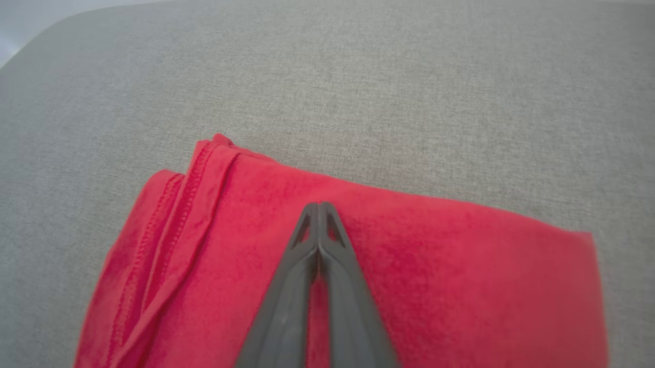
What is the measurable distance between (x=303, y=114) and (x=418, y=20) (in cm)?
15.2

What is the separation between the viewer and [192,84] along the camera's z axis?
0.224m

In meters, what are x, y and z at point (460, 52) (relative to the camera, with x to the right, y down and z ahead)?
(0.107, -0.122, 0.201)

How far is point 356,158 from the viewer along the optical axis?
0.552 feet

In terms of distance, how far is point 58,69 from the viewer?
280 millimetres

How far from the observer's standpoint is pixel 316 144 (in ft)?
0.582

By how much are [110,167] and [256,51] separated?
0.161 meters

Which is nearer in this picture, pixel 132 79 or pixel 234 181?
pixel 234 181

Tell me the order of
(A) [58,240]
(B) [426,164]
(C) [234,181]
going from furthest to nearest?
(A) [58,240] → (B) [426,164] → (C) [234,181]

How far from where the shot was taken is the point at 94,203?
0.187 meters

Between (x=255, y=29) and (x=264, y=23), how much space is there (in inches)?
0.52

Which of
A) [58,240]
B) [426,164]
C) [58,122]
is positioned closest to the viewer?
[426,164]

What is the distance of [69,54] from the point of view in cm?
29.5

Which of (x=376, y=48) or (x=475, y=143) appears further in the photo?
(x=376, y=48)

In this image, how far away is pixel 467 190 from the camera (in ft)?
0.486

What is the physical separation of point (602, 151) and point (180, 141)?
28.9 centimetres

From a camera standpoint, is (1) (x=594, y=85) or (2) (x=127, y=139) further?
(2) (x=127, y=139)

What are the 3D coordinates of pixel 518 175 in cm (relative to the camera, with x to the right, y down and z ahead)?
(11.3, -1.7, 14.8)

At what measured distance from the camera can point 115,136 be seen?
0.210 m

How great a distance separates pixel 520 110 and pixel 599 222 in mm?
84

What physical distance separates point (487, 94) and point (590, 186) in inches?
3.41

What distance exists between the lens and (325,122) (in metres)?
0.185

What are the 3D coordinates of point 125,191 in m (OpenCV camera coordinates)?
(-0.153, -0.009, 0.187)
